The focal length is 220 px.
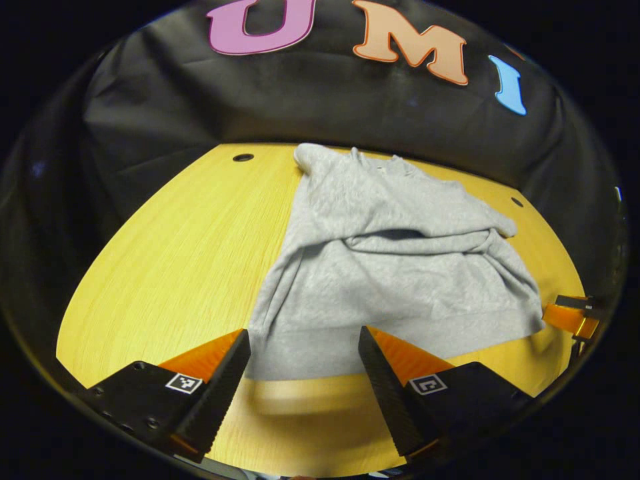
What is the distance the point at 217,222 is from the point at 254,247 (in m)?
0.08

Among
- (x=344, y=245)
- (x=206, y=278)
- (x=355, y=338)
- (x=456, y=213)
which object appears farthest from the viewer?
(x=456, y=213)

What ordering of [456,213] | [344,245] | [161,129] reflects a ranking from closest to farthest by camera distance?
[344,245]
[456,213]
[161,129]

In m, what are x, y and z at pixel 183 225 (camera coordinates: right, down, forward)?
(-0.204, -0.027, 0.274)

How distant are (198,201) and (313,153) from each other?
21.7 cm

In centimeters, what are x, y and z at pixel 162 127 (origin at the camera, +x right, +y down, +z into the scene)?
(-44.8, -38.1, 40.8)

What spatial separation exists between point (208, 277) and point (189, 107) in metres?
0.57

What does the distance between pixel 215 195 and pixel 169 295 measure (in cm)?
21.8

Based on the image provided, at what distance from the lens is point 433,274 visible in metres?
0.23

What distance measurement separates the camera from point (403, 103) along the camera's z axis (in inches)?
16.11

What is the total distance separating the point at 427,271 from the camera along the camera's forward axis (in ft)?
0.80

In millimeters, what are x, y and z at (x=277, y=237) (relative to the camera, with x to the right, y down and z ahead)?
(-54, -4, 268)

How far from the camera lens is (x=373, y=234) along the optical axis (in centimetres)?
26.0

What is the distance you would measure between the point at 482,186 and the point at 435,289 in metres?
0.49

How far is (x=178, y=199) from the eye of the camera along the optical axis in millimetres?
328

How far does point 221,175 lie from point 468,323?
0.50 m

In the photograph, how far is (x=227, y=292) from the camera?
20.1 centimetres

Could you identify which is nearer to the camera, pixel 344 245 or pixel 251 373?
pixel 251 373

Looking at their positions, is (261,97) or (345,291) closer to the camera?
(345,291)

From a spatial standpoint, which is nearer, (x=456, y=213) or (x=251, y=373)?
(x=251, y=373)

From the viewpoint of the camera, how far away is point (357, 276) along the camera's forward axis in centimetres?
23.1

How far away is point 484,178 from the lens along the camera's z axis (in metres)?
0.52

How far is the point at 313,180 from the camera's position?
297 millimetres
